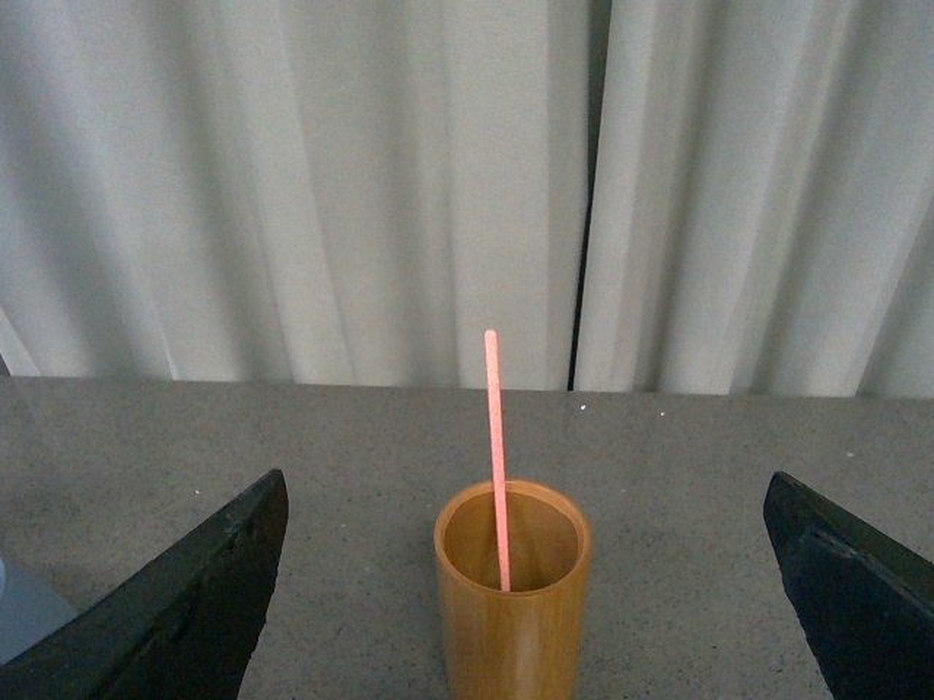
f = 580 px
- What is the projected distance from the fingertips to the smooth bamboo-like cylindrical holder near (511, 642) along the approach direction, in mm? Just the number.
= 97
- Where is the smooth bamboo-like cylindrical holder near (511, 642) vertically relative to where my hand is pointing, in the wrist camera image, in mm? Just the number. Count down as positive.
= 189
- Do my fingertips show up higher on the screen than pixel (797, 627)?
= yes
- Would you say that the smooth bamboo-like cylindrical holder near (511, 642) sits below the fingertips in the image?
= yes
